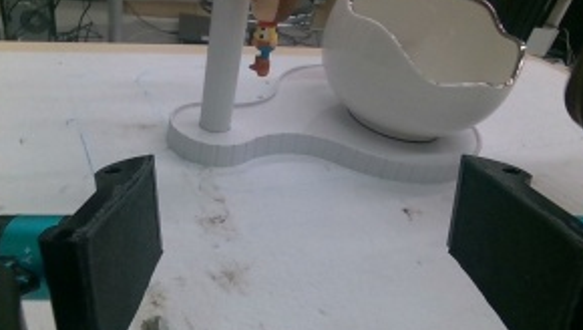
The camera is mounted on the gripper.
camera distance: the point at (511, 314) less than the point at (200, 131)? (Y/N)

Y

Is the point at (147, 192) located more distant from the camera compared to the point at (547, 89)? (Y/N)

N

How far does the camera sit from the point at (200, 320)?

approx. 17.4 cm

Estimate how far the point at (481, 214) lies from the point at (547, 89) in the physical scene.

approx. 56.7 cm

